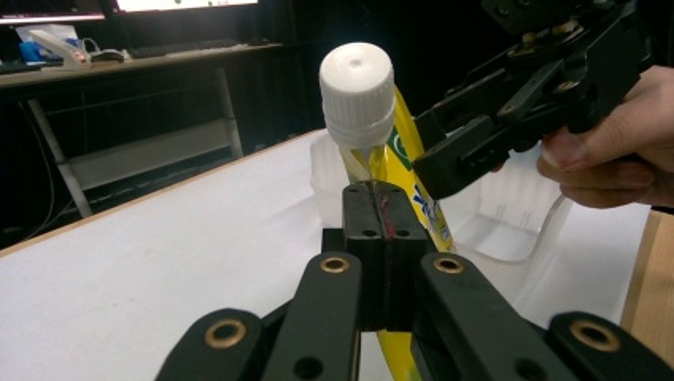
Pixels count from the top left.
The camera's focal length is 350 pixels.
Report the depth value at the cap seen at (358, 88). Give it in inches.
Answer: 3.4 inches.
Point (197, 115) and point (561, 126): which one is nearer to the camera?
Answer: Point (561, 126).
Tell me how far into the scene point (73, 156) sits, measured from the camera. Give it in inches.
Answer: 56.5 inches.
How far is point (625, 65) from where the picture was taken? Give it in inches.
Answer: 6.4 inches.
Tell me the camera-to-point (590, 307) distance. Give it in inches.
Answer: 10.4 inches.
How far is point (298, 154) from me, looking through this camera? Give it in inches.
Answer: 22.3 inches.
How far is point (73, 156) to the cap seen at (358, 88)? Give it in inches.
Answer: 68.9 inches.
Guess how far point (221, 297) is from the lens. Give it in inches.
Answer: 11.7 inches.
